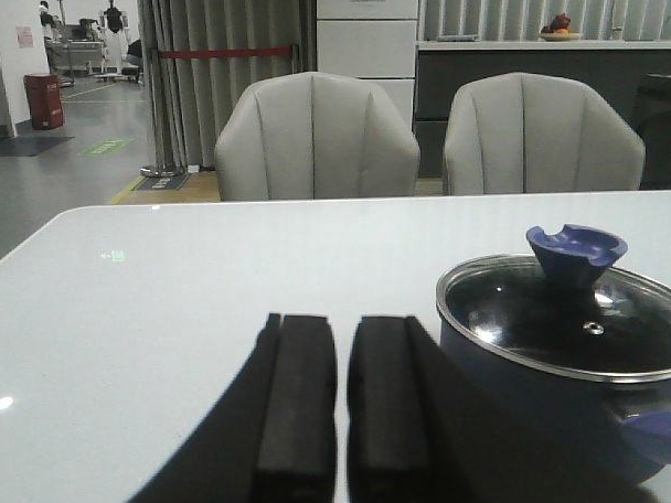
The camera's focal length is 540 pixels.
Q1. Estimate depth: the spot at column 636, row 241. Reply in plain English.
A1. Roughly 0.724 metres.

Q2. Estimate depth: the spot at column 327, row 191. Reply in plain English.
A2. Roughly 1.360 metres.

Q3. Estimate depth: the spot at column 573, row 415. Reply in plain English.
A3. Roughly 0.308 metres.

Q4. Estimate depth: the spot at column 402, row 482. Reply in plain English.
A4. Roughly 0.080 metres.

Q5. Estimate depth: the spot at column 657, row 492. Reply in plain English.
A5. Roughly 0.333 metres.

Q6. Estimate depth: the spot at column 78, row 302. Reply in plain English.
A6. Roughly 0.563 metres.

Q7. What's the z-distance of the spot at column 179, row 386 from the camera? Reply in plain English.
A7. Estimated at 0.437 metres.

